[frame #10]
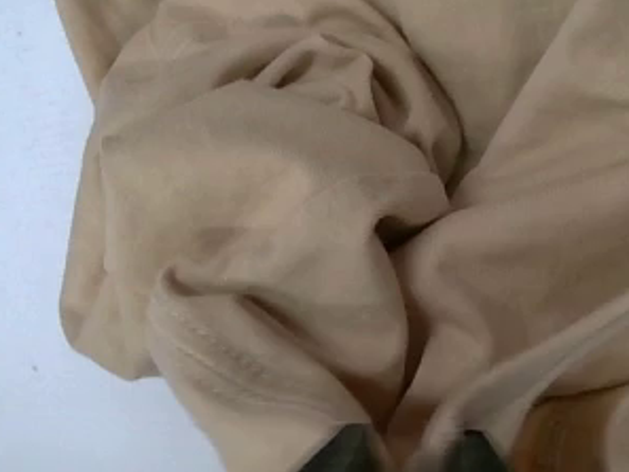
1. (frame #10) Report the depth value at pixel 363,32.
around 8.2 inches
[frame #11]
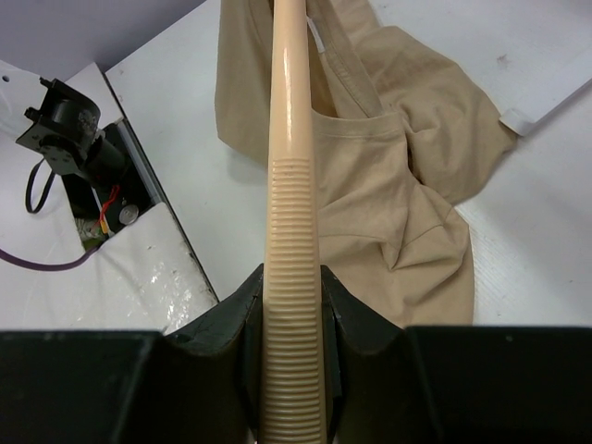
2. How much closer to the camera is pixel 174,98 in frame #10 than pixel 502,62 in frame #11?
9.0 inches
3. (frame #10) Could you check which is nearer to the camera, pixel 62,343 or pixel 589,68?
pixel 589,68
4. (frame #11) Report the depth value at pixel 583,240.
around 13.0 inches
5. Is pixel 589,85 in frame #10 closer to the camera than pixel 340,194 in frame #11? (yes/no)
yes
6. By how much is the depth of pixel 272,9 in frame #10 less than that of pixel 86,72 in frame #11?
17.9 inches
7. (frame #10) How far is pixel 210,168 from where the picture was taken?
around 7.2 inches
